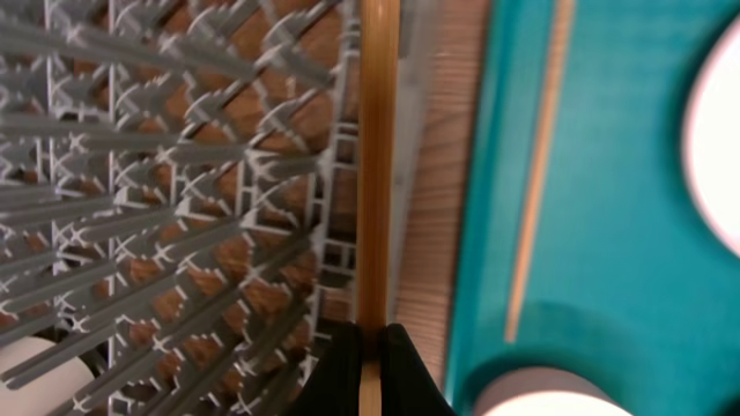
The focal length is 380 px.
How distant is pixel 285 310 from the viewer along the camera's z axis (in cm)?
27.7

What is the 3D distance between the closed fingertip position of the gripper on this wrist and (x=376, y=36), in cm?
7.1

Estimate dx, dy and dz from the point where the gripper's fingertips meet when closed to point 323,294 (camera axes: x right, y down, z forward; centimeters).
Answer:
(-3.4, 2.7, 17.4)

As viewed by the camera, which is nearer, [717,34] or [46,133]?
[717,34]

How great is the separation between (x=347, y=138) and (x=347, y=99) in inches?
0.96

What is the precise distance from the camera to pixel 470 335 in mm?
267

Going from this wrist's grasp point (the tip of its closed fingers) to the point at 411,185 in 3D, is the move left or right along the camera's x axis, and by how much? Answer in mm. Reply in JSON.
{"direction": "right", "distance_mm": 28}

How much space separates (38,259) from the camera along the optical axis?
293 millimetres

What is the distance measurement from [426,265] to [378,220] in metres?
0.19

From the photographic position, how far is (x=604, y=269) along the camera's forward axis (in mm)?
245

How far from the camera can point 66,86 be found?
0.871ft

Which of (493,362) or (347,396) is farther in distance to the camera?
(493,362)

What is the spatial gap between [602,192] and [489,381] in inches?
6.05

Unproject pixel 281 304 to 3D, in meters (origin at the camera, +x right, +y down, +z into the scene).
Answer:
(-0.066, 0.070, 0.278)

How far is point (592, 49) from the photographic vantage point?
0.737 feet

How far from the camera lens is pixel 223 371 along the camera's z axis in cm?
29.2

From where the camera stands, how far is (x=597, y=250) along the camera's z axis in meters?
0.24

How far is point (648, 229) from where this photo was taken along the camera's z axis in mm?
236

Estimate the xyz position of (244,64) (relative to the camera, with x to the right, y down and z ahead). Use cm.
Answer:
(-8.0, -9.2, 23.7)

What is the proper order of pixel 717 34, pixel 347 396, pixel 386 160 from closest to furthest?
pixel 347 396, pixel 386 160, pixel 717 34

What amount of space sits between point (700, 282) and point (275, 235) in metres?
0.28

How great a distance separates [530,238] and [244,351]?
0.23 meters

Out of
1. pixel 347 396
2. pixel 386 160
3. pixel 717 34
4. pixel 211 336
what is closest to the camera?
pixel 347 396

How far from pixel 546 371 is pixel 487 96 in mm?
188

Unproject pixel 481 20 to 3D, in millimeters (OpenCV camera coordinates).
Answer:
(69, -119, 235)

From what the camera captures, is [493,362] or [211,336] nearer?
[493,362]

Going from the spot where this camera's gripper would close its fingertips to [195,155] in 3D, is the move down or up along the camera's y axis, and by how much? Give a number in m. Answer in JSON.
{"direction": "up", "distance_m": 0.063}
